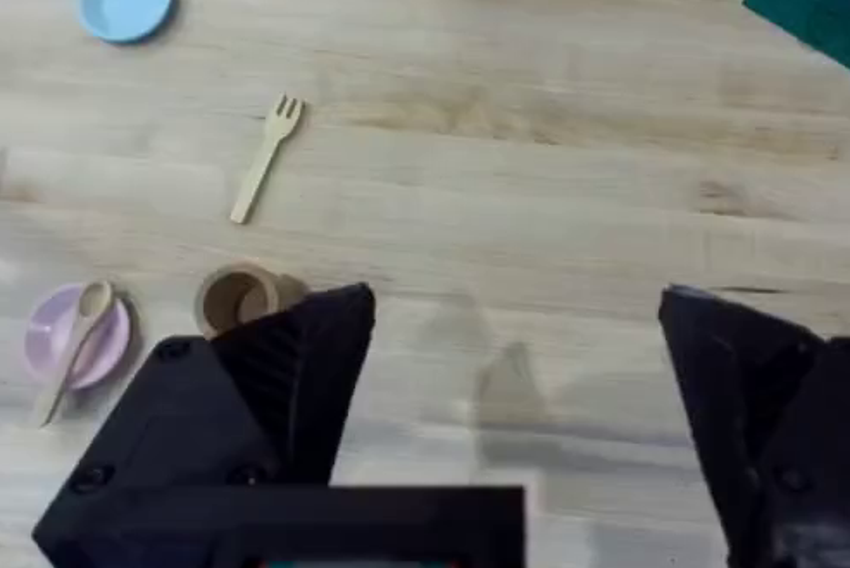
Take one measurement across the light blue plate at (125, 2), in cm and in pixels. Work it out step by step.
Actual size ≈ 8.0 cm
Opposite edges: (80, 0), (173, 0)
Apparent size = 173 - 80 = 93 px
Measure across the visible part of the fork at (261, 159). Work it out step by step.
Actual size ≈ 10.9 cm
Opposite edges: (230, 218), (293, 99)
Apparent size = √((293 - 230)² + (218 - 99)²) = 135 px
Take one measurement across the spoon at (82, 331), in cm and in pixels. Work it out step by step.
Actual size ≈ 10.8 cm
Opposite edges: (44, 425), (103, 281)
Apparent size = √((103 - 44)² + (425 - 281)²) = 156 px
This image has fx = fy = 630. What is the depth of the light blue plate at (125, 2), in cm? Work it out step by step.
Distance = focal length × actual size / apparent size = 630 × 8.0 / 93 = 54.2 cm
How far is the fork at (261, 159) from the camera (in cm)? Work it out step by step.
Distance = focal length × actual size / apparent size = 630 × 10.9 / 135 = 50.9 cm
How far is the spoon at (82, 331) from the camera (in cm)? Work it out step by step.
Distance = focal length × actual size / apparent size = 630 × 10.8 / 156 = 43.6 cm
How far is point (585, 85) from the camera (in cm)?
51.8
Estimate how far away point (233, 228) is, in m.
0.496
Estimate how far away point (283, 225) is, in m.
0.496
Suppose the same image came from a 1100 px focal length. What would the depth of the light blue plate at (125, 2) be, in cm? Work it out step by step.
Distance = focal length × actual size / apparent size = 1100 × 8.0 / 93 = 94.6 cm
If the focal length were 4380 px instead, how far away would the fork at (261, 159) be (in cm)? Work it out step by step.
Distance = focal length × actual size / apparent size = 4380 × 10.9 / 135 = 353.6 cm
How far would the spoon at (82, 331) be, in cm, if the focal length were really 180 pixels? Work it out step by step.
Distance = focal length × actual size / apparent size = 180 × 10.8 / 156 = 12.5 cm
